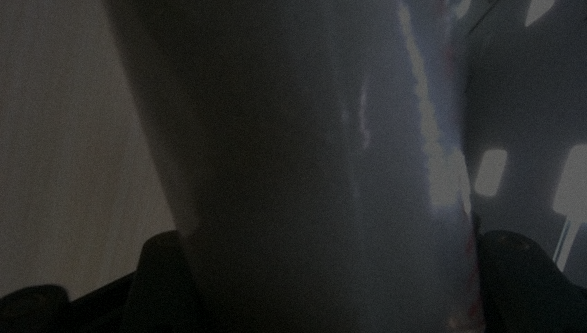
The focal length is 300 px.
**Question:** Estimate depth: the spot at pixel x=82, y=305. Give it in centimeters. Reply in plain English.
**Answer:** The spot at pixel x=82, y=305 appears at a camera distance of 6.9 cm.

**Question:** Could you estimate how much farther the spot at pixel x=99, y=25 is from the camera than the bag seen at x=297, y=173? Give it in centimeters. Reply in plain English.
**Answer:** Relative to the bag seen at x=297, y=173, the spot at pixel x=99, y=25 is further back by 13.0 cm.

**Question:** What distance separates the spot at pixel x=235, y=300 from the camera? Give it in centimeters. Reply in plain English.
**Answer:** The spot at pixel x=235, y=300 sits 6.3 cm from the camera.

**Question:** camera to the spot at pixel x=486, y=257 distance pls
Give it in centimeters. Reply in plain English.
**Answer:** From the viewpoint of this photo, the spot at pixel x=486, y=257 is 7.1 cm away.

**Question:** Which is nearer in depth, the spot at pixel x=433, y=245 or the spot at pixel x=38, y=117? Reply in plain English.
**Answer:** Between the spot at pixel x=433, y=245 and the spot at pixel x=38, y=117, the lens is nearest to the spot at pixel x=433, y=245.

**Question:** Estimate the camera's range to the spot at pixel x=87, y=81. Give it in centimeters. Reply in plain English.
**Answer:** The spot at pixel x=87, y=81 lies at roughly 18.5 cm from the camera.

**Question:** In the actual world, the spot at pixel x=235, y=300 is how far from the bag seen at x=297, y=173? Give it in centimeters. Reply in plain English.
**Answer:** The bag seen at x=297, y=173 lies at a distance from the spot at pixel x=235, y=300 of about 3.1 cm.

